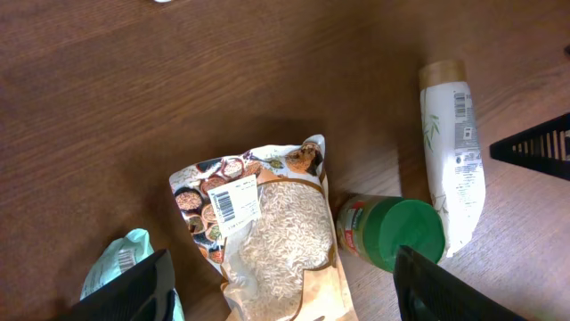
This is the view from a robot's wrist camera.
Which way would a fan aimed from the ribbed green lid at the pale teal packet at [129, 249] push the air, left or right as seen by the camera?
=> left
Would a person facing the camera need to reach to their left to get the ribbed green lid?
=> yes
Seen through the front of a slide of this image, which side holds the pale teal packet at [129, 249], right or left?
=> left
